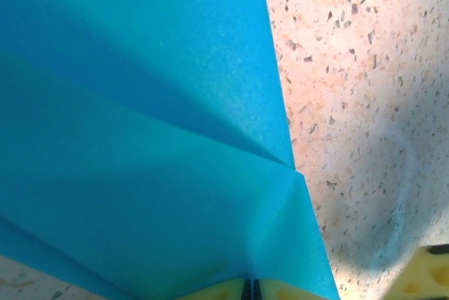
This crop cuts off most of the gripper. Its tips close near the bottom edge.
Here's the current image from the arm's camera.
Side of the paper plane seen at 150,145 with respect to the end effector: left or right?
left
